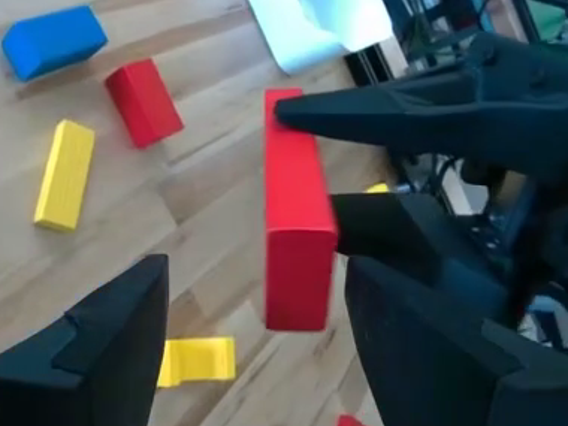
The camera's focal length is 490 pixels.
Input: With y measured downward from the top of the image, whose center has the higher y number, the yellow block at (71, 154) or the blue cube at (57, 39)? Answer in JSON.
Output: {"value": "the yellow block"}
Input: With image rows numbered from the top starting at zero, is the row number of the yellow block at (71, 154) smaller than that of the blue cube at (57, 39)? Answer in JSON.
Output: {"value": "no"}
